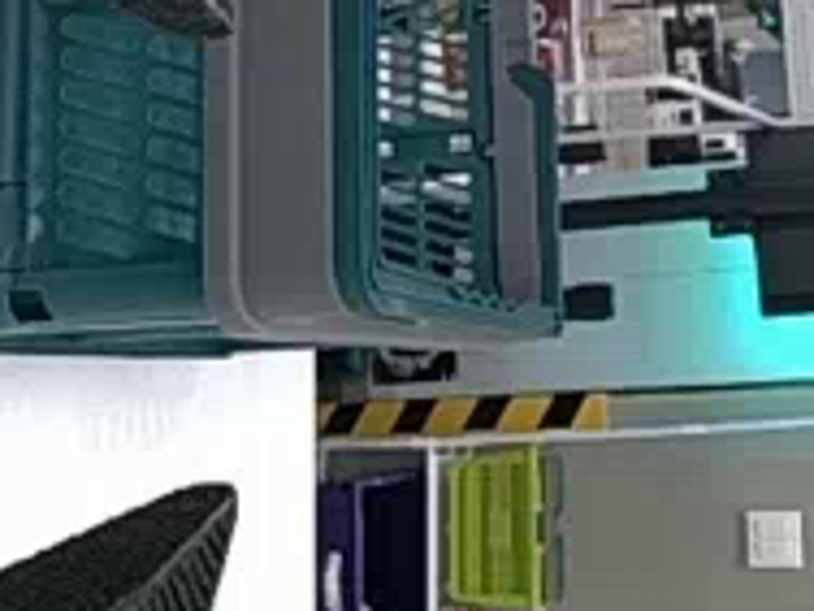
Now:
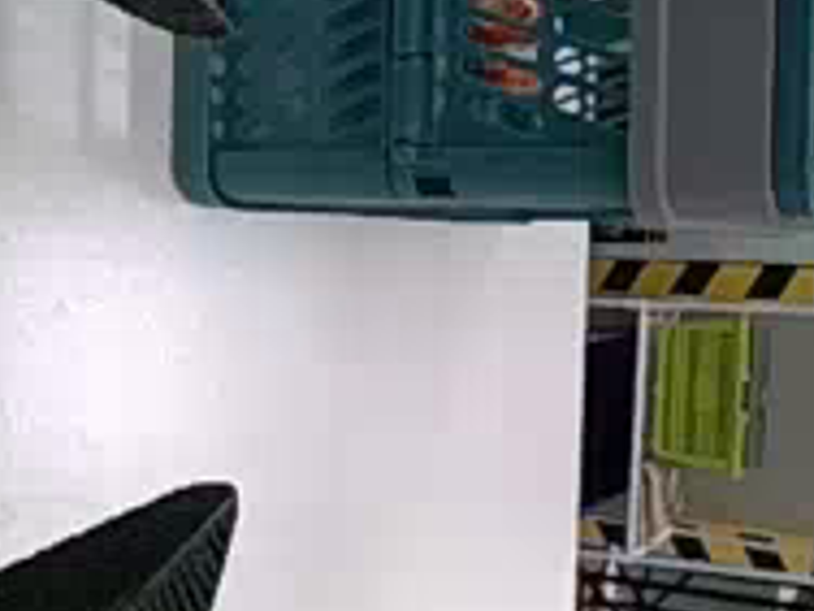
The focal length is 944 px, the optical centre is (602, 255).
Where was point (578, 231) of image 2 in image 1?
[298, 362]
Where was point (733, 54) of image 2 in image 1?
[295, 169]
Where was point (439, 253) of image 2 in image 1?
[119, 390]
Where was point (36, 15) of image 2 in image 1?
out of view
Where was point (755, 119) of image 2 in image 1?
[315, 226]
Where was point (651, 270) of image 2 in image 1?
[443, 408]
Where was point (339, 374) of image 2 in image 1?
out of view
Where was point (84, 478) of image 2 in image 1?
out of view
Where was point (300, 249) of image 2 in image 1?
out of view
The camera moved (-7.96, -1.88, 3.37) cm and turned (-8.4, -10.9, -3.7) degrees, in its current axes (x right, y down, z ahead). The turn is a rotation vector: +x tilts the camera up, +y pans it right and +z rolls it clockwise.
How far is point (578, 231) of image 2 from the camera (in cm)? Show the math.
Same point in image 1: (298, 362)
Lens distortion: small
Without the rotation = (298, 362) rotated by (8.4, 10.9, 3.7) degrees = (486, 208)
Shift in x = 486 - 578 = -92 px
Pixels from centre = 486 - 602 = -116 px
Depth = (focal length * move right - pixels from centre * move ahead) / shift = (944 * (-7.96) - (-116) * 3.37) / (-92) = (-7514.24 - (-390.92)) / (-92) = -7123.32 / (-92) = 77.4 cm
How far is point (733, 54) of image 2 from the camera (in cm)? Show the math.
Same point in image 1: (295, 169)
Lens distortion: small
Without the rotation = (295, 169) rotated by (8.4, 10.9, 3.7) degrees = (490, 19)
Shift in x = 490 - 733 = -243 px
Pixels from centre = 490 - 602 = -112 px
Depth = (focal length * move right - pixels from centre * move ahead) / shift = (944 * (-7.96) - (-112) * 3.37) / (-243) = (-7514.24 - (-377.44)) / (-243) = -7136.8 / (-243) = 29.4 cm
